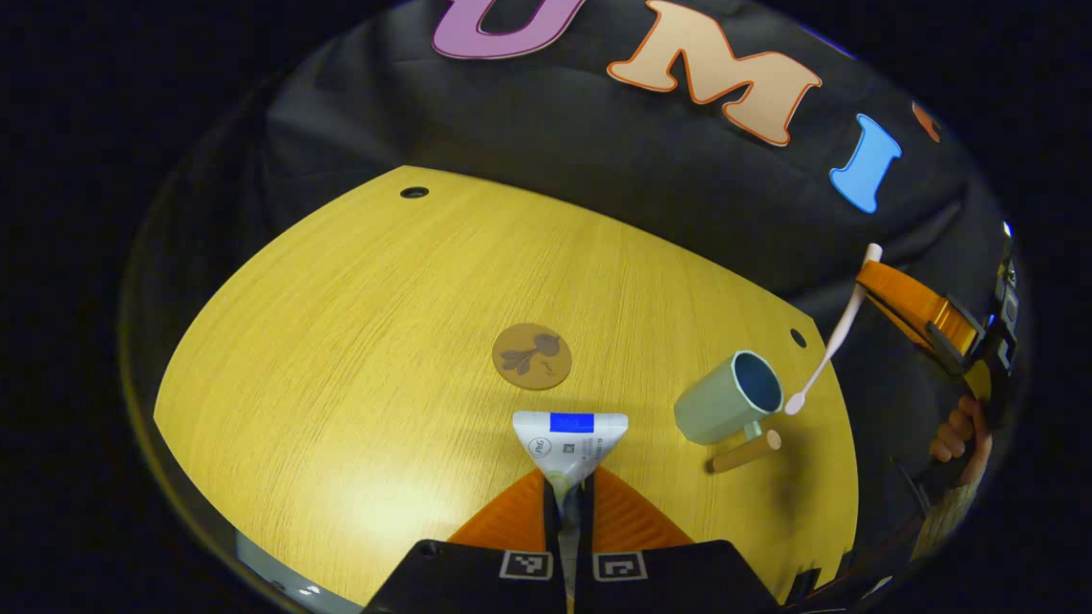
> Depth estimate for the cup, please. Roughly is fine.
roughly 9 inches
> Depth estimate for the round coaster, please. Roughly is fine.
roughly 12 inches
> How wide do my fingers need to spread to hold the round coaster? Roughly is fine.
roughly 3 inches
